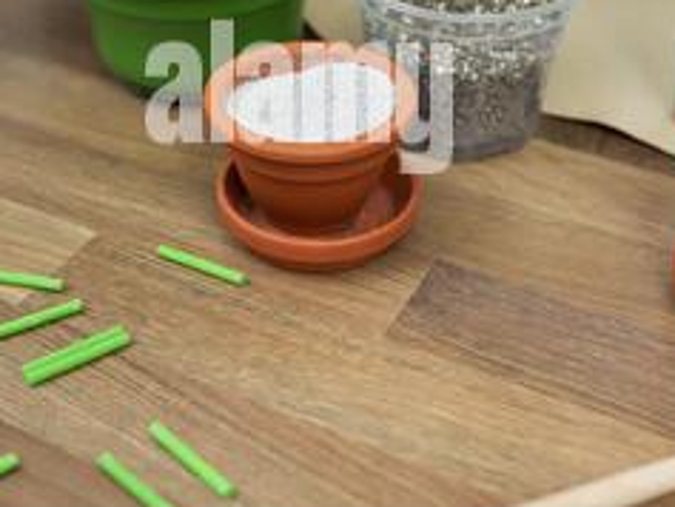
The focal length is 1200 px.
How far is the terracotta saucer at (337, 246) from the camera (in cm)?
52.6
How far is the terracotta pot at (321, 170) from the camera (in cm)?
50.5
